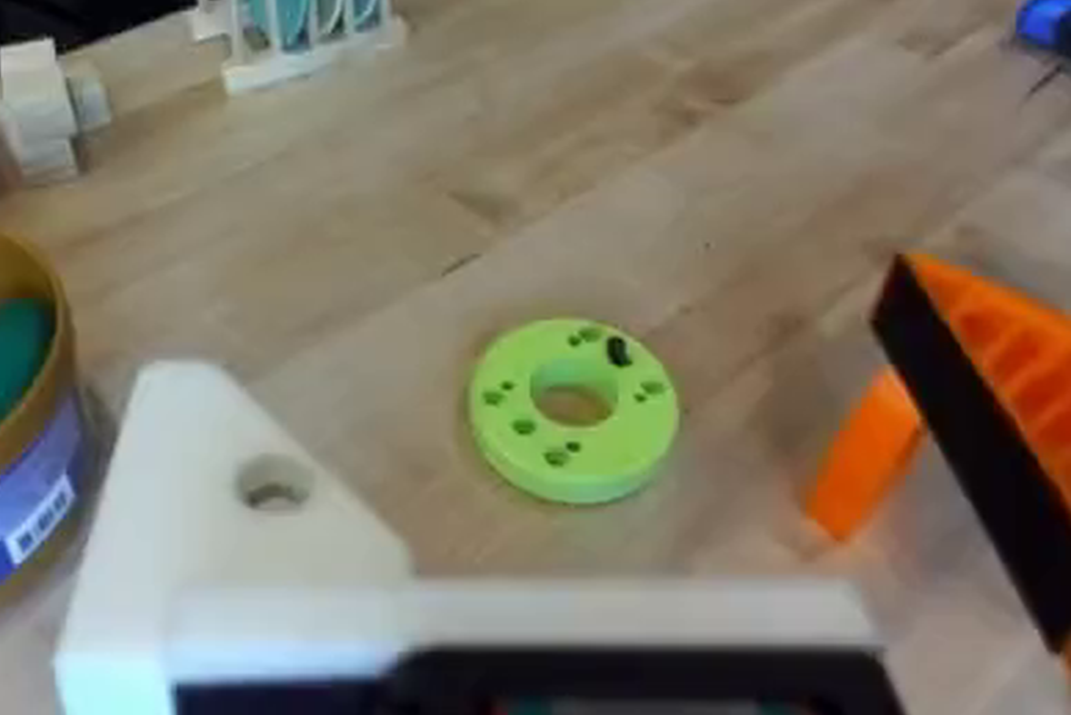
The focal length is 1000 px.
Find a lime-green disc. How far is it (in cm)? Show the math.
Location: (581, 459)
Edge pixels: (479, 364), (664, 457)
Size in the image = sqrt((664 - 479)^2 + (457 - 364)^2) = 207 px
Physical size: about 8.7 cm
Depth = focal length * physical size / size in the image = 1000 * 8.7 / 207 = 42.0 cm
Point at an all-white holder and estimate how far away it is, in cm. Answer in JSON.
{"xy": [269, 64], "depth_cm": 63.8}
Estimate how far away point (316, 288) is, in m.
0.51
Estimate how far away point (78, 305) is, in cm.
50.5
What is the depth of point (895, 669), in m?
0.36
